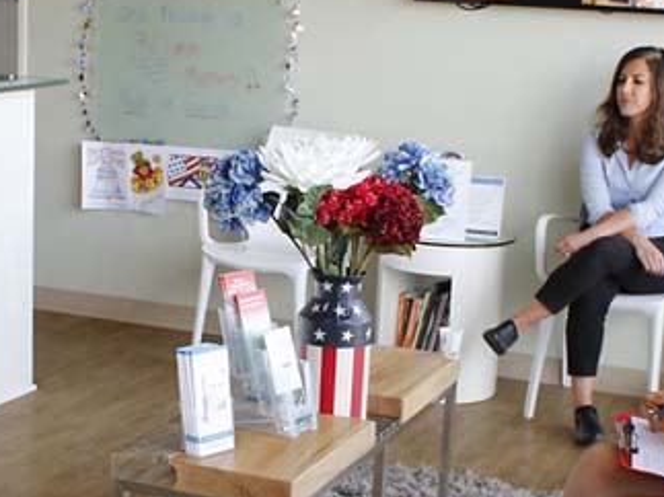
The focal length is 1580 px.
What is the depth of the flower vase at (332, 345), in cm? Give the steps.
Edges: (335, 275), (335, 416)
Real size ~ 32.1 cm
Size in pixels = 416 - 275 = 141 px
Depth = focal length * real size / size in pixels = 1580 * 32.1 / 141 = 359.7 cm
